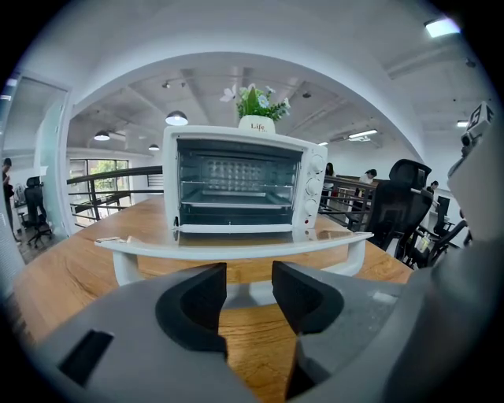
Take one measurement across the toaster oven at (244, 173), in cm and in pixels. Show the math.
True size ≈ 25.0 cm
Opposite edges: (244, 130), (244, 232)
Size in the image = 232 − 130 = 102 px
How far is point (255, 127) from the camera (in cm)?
31.5
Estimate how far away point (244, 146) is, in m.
0.280
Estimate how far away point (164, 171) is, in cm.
22.6
